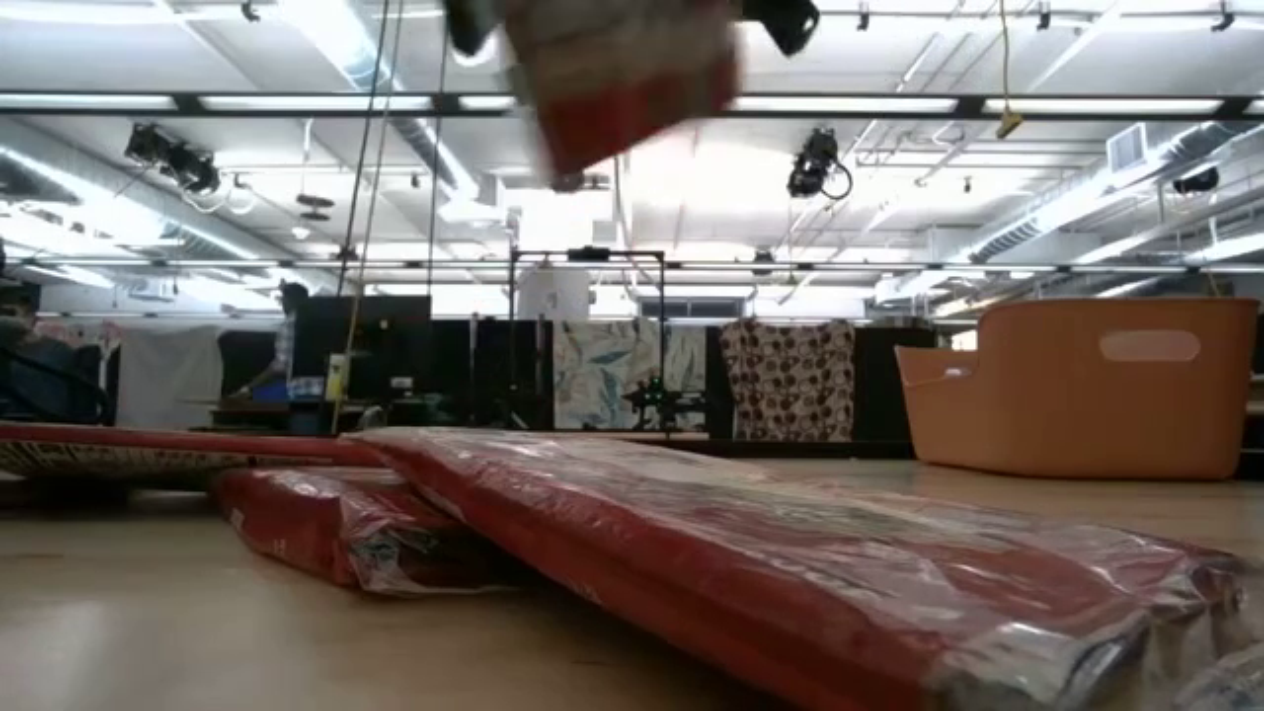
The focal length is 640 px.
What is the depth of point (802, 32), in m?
0.46
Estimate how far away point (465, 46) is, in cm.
40.4
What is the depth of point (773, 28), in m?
0.49
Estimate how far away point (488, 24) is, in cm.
41.2
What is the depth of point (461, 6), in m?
0.38
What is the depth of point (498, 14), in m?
0.42
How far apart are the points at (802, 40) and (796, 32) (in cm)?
1.4
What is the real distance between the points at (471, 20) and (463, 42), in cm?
2.1
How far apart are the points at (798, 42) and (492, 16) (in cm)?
22.3
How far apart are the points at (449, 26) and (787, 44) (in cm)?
24.7
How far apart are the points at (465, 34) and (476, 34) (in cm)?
0.8
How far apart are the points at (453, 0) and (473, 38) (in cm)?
2.4
